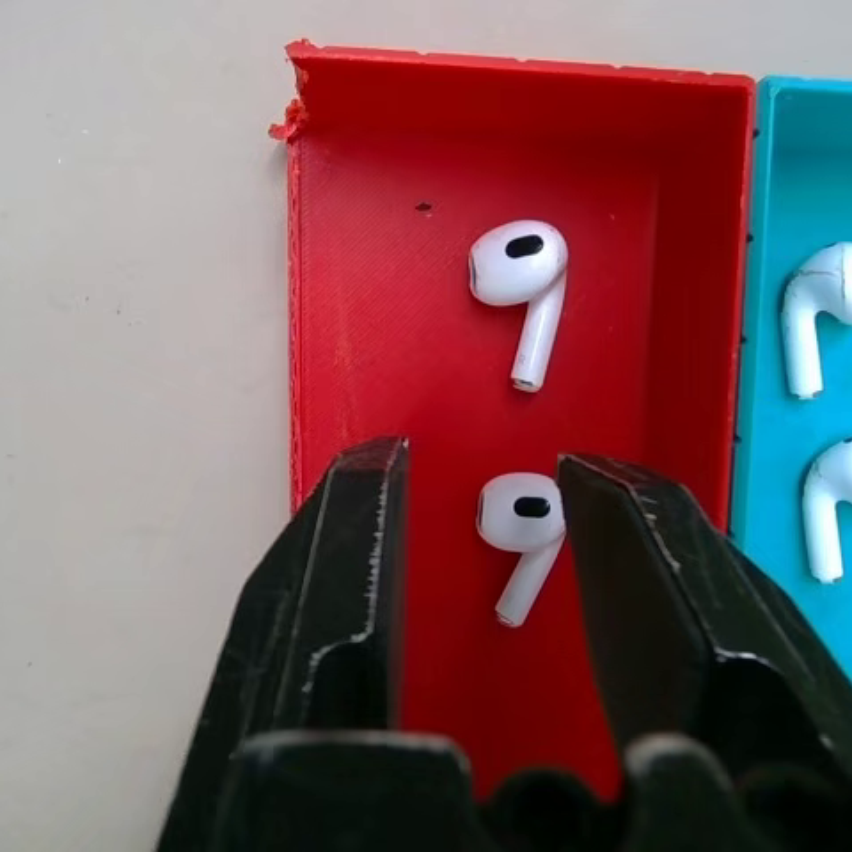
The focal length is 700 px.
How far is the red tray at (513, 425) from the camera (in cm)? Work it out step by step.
True span: about 7.9 cm
Opposite edges: (292, 412), (731, 439)
Span in pixels = sqrt((731 - 292)^2 + (439 - 412)^2) = 440 px
Distance from the camera = focal length * true span / span in pixels = 700 * 7.9 / 440 = 12.6 cm
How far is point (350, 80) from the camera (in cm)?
10.8
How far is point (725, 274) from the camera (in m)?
0.11
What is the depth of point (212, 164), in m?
0.14
